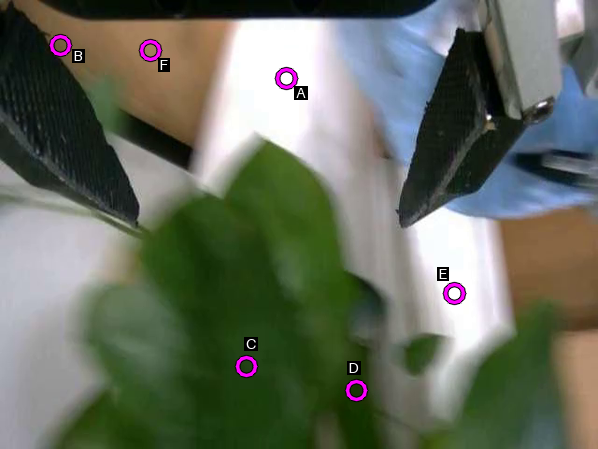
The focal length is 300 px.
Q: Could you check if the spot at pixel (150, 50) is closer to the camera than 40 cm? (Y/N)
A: N.
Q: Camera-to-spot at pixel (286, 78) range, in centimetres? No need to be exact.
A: About 51 cm.
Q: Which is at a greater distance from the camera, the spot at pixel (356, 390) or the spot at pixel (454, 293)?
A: Looks like the spot at pixel (454, 293).
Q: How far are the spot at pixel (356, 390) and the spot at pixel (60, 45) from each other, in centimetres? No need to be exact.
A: Around 80 cm, point to point.
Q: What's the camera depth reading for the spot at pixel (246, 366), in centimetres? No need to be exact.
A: The spot at pixel (246, 366) sits about 21 cm away.
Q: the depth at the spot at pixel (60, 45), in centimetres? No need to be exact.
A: Roughly 65 cm.
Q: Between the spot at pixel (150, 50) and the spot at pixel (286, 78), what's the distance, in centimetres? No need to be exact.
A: They're about 34 cm apart.
